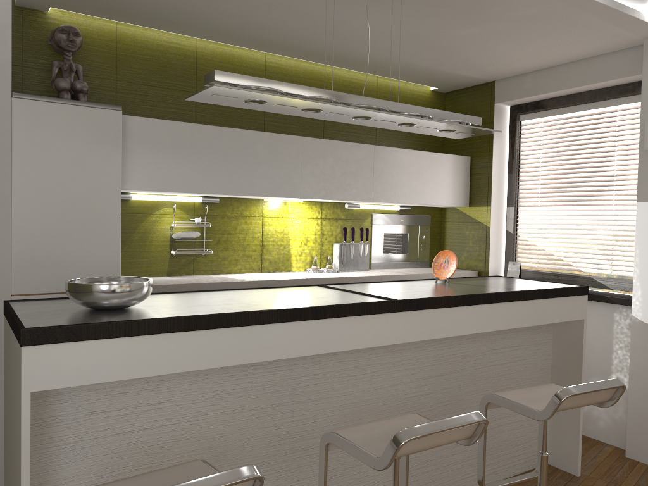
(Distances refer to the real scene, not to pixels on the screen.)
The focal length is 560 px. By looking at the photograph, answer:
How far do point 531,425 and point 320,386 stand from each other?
160 cm

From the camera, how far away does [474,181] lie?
481cm

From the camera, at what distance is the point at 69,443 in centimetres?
195

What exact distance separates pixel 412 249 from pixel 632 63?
84.8 inches

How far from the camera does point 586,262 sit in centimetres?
416

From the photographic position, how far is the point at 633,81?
3.83m

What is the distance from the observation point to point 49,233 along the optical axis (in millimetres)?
2927

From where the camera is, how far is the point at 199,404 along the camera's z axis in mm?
2211

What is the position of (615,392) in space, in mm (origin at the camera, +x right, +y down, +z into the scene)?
(1222, 628, 2353)

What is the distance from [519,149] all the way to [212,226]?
2.61 metres

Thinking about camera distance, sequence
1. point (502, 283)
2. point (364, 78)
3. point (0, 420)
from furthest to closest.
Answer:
point (364, 78), point (502, 283), point (0, 420)

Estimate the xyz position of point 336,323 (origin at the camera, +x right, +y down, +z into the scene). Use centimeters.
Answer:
(5, 33, 231)

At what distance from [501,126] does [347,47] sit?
1.63 metres

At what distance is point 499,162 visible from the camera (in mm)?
4706

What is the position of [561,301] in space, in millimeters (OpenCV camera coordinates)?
(1337, 329, 3158)

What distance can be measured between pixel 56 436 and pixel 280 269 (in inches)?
95.2

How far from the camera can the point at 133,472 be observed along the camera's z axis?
2.08 m

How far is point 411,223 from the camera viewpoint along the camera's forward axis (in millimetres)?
4911

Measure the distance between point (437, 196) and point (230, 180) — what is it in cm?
185

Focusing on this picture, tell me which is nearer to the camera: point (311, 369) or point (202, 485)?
point (202, 485)

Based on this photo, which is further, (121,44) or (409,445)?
(121,44)

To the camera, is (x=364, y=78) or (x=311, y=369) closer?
(x=311, y=369)

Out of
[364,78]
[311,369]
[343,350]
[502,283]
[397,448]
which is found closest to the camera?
[397,448]
